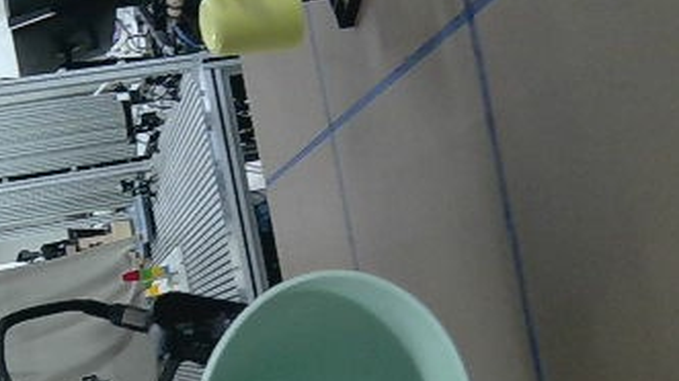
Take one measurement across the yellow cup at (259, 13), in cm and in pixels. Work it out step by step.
Physical span ≈ 9.9 cm
Edges: (199, 23), (302, 6)
Apparent span = √((302 − 199)² + (23 − 6)²) = 104 px
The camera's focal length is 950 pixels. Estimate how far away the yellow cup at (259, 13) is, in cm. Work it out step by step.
Distance from the camera = focal length × physical span ÷ apparent span = 950 × 9.9 ÷ 104 = 90.4 cm
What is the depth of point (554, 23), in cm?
61.4
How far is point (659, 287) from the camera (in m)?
0.557
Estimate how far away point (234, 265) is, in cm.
215.6
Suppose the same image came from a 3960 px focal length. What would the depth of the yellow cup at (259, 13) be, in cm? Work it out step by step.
Distance from the camera = focal length × physical span ÷ apparent span = 3960 × 9.9 ÷ 104 = 377.0 cm
